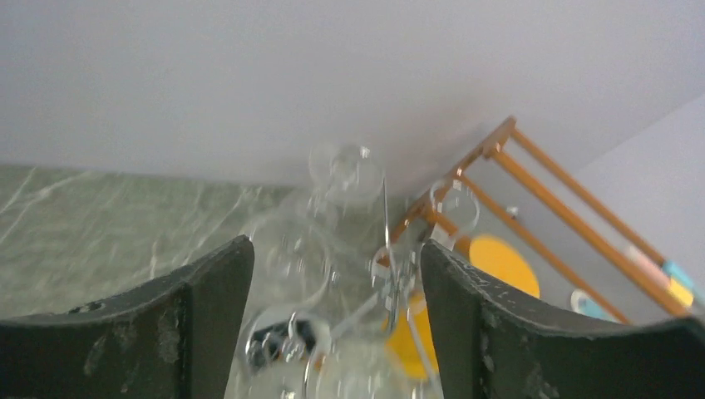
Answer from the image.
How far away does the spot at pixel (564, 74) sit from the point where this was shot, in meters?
0.567 m
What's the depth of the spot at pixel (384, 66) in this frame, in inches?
19.5 in
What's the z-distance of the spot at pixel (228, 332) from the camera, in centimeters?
11.9 cm
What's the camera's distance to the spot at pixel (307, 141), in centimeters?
60.1 cm
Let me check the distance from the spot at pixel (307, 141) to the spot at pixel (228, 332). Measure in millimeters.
504 mm
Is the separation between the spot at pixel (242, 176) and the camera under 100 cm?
yes
